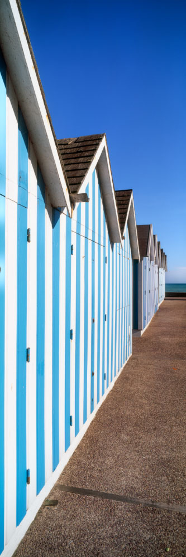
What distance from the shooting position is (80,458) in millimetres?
3936

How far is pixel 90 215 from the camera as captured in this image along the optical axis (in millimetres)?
4879

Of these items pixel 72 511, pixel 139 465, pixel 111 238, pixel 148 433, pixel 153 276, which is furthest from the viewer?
pixel 153 276

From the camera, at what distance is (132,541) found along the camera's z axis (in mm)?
2656

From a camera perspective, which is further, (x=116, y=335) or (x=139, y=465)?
(x=116, y=335)

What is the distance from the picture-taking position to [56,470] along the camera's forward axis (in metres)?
3.47

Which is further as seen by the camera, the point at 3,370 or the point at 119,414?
the point at 119,414

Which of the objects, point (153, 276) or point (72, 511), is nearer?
point (72, 511)

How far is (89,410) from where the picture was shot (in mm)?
4855

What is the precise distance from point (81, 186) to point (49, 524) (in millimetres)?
3293

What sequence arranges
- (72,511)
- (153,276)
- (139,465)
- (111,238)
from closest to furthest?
(72,511) → (139,465) → (111,238) → (153,276)

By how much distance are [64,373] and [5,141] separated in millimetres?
2541

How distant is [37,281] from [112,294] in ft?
12.9

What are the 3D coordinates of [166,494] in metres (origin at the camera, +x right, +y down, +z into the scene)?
(0.73, 2.17, 3.25)

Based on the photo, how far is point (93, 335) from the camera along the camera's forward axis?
5125 millimetres

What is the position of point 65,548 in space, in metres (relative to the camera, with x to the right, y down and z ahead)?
(-0.22, 2.14, 2.57)

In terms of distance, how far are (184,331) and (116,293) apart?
24.9 feet

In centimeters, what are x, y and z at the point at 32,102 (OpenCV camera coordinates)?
(-48, -140, 258)

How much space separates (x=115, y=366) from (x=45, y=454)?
12.9ft

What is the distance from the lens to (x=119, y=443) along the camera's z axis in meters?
4.27

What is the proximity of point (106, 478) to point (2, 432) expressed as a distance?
176cm

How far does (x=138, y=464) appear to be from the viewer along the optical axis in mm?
3797

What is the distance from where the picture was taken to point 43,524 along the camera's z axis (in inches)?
111
